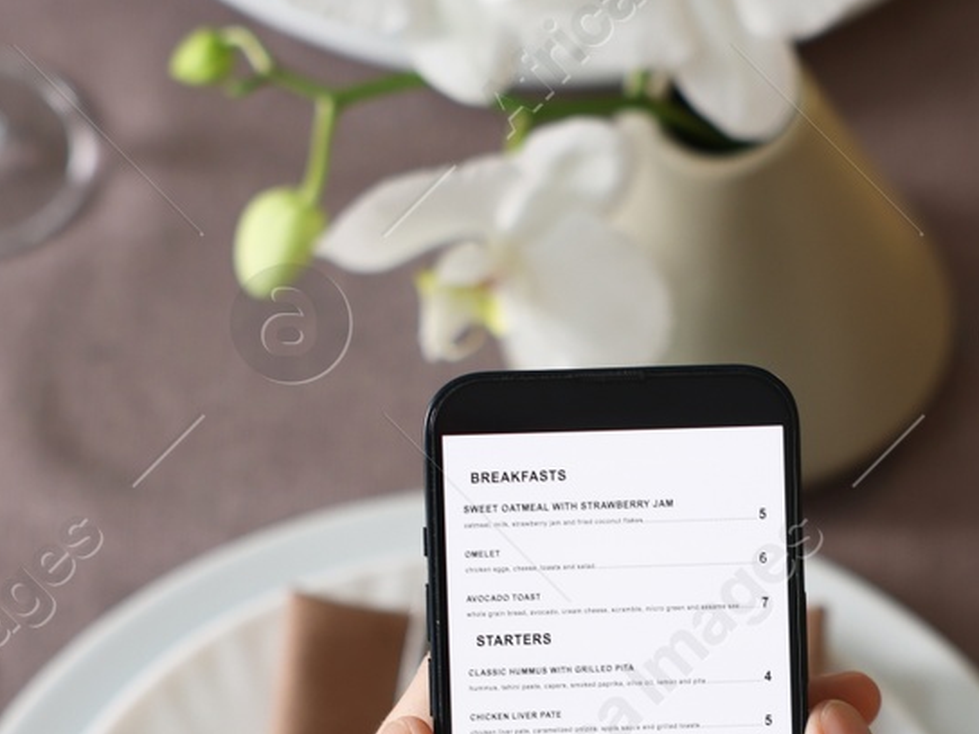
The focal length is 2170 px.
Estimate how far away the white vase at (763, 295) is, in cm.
72.9
